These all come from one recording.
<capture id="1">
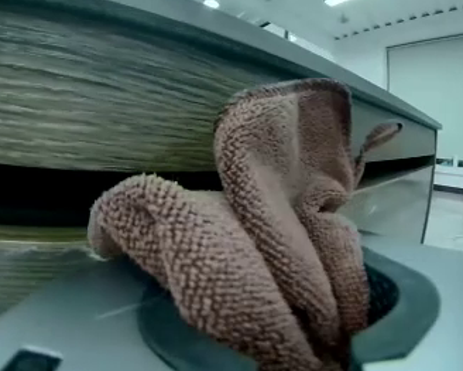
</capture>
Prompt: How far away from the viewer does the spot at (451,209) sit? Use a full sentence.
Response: The range from the camera to the spot at (451,209) is 1.63 meters.

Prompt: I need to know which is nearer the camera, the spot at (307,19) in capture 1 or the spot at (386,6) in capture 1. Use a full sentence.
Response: Depth-wise, of the spot at (307,19) in capture 1 and the spot at (386,6) in capture 1, the nearer is the spot at (386,6) in capture 1.

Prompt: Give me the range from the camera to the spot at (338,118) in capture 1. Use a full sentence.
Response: From where the picture was taken, the spot at (338,118) in capture 1 is about 0.08 meters away.

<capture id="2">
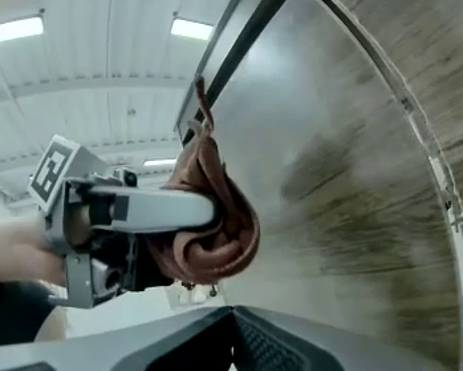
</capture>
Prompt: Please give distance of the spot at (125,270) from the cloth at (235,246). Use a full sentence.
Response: The cloth at (235,246) lies at a distance from the spot at (125,270) of about 0.12 meters.

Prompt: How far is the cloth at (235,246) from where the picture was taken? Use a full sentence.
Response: In camera coordinates, the cloth at (235,246) has a depth of 0.12 meters.

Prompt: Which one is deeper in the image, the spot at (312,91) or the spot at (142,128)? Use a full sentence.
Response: Between the spot at (312,91) and the spot at (142,128), the one that lies farther from the camera is the spot at (142,128).

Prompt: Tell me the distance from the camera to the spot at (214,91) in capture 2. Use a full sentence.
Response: The z-distance from the camera to the spot at (214,91) in capture 2 is 0.32 meters.

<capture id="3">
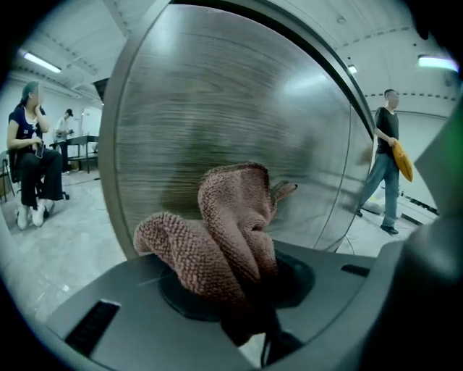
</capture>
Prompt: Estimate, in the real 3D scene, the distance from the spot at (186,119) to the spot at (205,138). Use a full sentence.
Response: Going straight from the spot at (186,119) to the spot at (205,138) covers 0.02 meters.

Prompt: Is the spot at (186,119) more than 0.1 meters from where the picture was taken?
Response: no

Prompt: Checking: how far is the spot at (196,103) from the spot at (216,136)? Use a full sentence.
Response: From the spot at (196,103) to the spot at (216,136) it is 0.03 meters.

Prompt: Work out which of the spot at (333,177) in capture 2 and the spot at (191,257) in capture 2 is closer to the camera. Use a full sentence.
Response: The nearer to the camera, of the spot at (333,177) in capture 2 and the spot at (191,257) in capture 2, is the spot at (191,257) in capture 2.

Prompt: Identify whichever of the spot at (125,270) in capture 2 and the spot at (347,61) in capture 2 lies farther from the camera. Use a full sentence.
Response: Between the spot at (125,270) in capture 2 and the spot at (347,61) in capture 2, the greater distance from the camera belongs to the spot at (125,270) in capture 2.

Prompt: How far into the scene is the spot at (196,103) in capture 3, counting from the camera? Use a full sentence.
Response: The z-distance from the camera to the spot at (196,103) in capture 3 is 0.07 meters.

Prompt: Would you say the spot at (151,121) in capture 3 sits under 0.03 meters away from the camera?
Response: no

